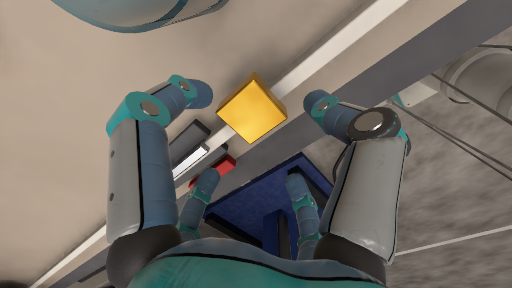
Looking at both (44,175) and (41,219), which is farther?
(41,219)

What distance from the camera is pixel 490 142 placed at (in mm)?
1296

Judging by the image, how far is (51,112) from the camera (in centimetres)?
20.5

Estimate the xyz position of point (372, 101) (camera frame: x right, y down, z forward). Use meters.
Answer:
(0.115, -0.042, 0.179)

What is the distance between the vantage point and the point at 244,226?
6.598 feet

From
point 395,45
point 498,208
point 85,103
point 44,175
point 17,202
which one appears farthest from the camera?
point 498,208

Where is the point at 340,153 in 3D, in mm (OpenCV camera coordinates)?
(658, 74, 1418)

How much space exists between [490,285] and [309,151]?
4.08m

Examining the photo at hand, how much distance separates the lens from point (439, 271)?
2598 millimetres

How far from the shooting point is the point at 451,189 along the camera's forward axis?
159.7cm

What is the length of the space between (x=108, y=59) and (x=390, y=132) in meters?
0.22

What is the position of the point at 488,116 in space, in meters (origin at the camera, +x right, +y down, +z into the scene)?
(1.507, -0.178, 1.181)

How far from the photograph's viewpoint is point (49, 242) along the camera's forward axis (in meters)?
0.41

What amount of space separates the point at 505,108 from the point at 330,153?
38.90 inches

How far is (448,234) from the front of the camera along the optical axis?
6.633ft

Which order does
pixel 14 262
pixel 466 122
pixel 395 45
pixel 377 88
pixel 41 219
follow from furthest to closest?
1. pixel 466 122
2. pixel 14 262
3. pixel 41 219
4. pixel 377 88
5. pixel 395 45

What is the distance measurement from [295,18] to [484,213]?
2.84 metres

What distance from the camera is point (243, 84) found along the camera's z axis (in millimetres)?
145

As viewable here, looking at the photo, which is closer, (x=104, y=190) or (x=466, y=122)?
(x=104, y=190)

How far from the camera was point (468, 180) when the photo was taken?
1524 millimetres

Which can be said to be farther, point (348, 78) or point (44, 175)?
point (44, 175)

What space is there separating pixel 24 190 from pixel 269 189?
1.45m

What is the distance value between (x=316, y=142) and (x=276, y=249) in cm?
94.9
